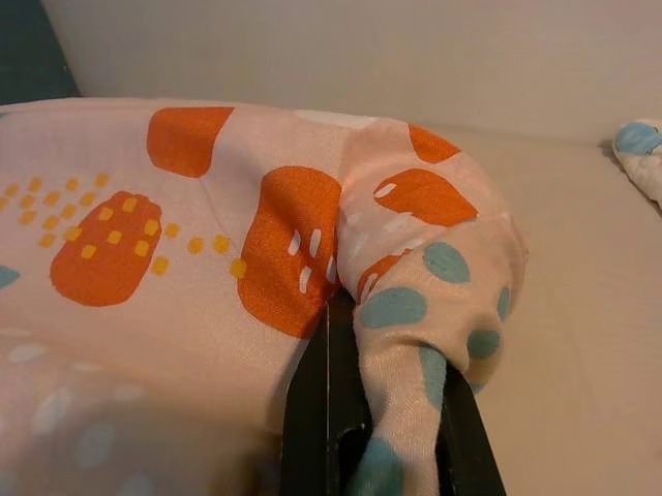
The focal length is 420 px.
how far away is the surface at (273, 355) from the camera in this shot 97 mm
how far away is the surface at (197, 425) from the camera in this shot 80 mm
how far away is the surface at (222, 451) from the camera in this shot 76 mm
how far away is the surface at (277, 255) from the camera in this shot 111 mm
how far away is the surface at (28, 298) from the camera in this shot 114 mm
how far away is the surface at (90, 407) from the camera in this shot 80 mm
